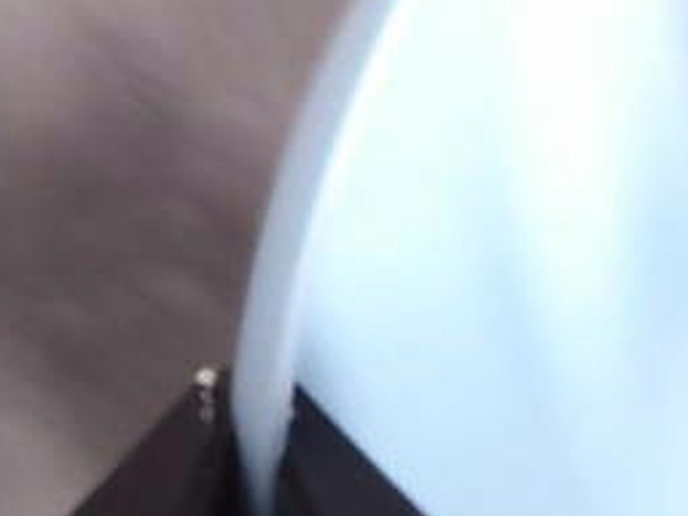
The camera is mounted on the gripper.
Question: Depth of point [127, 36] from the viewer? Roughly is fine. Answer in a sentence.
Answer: Point [127, 36] is at a depth of 317 millimeters.

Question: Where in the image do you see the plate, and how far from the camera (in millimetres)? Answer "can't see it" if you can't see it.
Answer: [603, 329], 181 millimeters

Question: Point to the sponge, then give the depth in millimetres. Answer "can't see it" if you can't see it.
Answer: can't see it

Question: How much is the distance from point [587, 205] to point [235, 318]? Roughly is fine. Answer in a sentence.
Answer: distance from point [587, 205] to point [235, 318] is roughly 138 millimeters

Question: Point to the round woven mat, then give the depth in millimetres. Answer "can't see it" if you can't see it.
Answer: can't see it

